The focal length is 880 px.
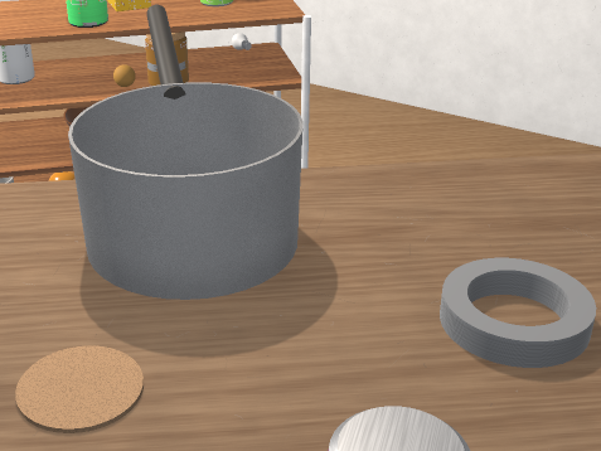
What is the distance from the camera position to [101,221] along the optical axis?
0.711 m

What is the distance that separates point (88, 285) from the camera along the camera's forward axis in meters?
0.739

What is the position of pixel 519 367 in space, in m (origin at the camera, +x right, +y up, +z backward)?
(0.159, -0.104, -0.657)

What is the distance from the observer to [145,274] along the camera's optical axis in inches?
28.12

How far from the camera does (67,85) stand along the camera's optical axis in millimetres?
1709

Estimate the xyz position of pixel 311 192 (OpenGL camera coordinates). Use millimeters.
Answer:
(11, 34, -891)

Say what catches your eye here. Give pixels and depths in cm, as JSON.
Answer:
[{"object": "pot", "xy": [195, 212], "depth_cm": 68.1}, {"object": "coaster", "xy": [80, 389], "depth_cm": 61.6}]

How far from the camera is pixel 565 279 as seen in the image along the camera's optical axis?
2.351 feet

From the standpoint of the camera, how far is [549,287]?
717 mm

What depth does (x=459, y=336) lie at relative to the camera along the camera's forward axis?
675mm

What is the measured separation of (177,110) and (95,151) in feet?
0.308

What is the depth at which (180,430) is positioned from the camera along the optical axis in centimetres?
58.9
